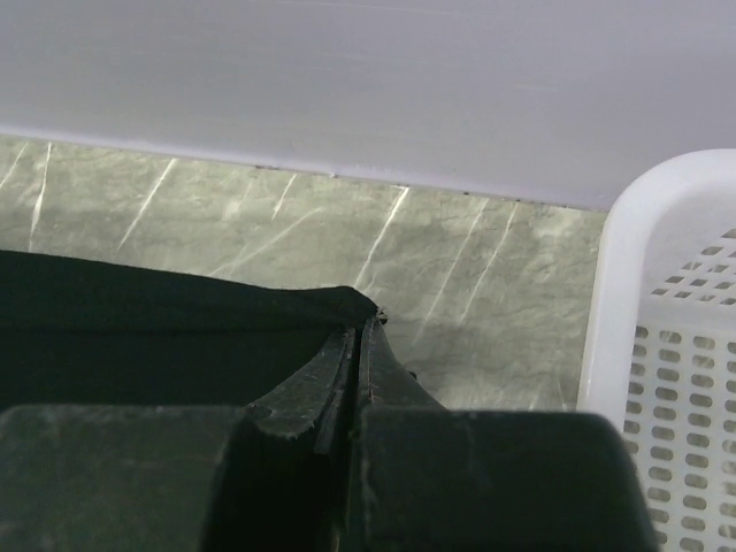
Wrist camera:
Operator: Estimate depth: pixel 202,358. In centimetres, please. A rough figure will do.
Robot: 24
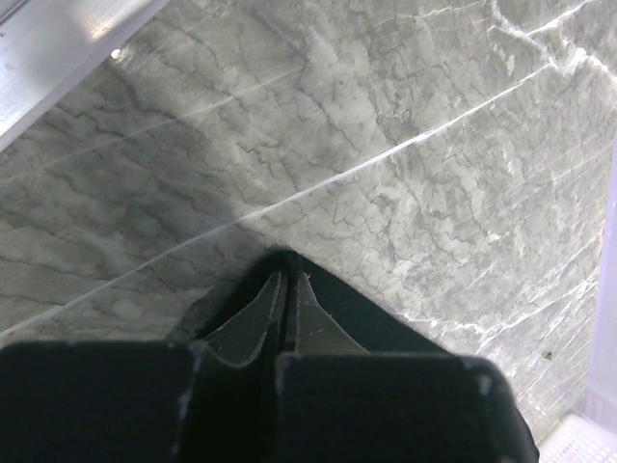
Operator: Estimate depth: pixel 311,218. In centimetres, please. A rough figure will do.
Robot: 15
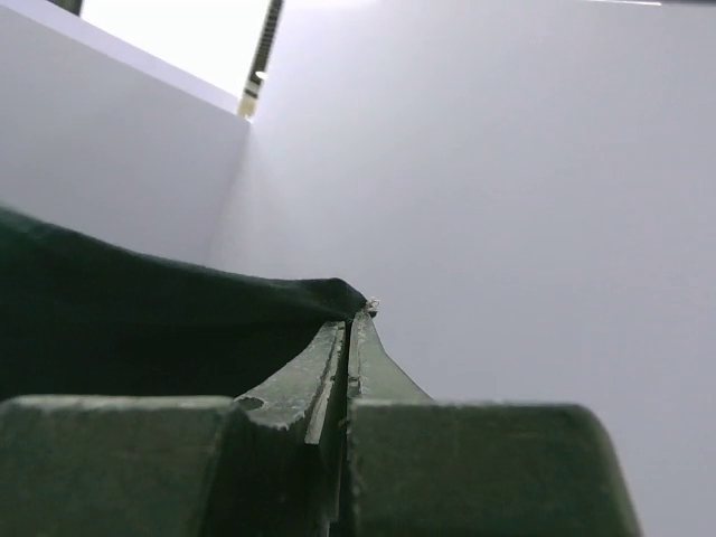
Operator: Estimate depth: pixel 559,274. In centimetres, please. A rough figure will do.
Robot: 44
